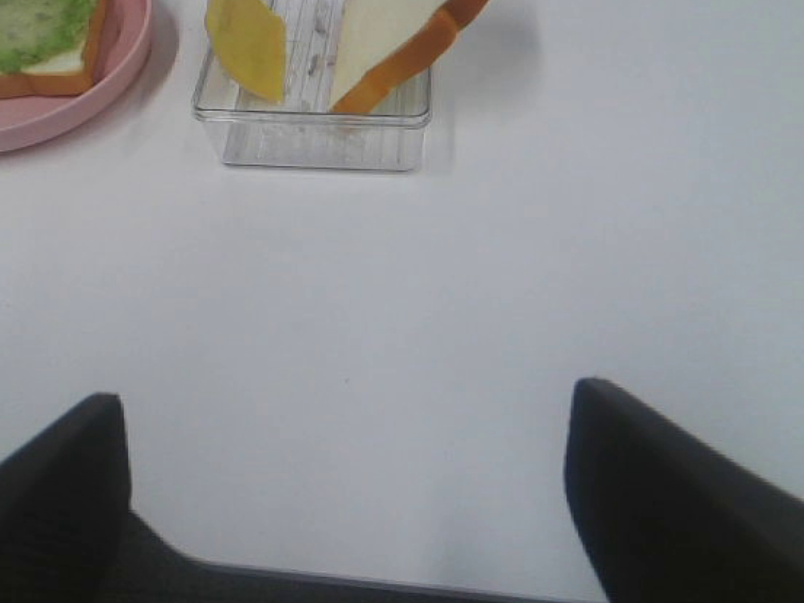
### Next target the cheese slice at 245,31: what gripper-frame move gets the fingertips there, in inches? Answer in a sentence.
From the current fingertip position, the cheese slice at 245,31 is reached by moving 2.0 inches to the left, 1.5 inches up and 14.8 inches forward.

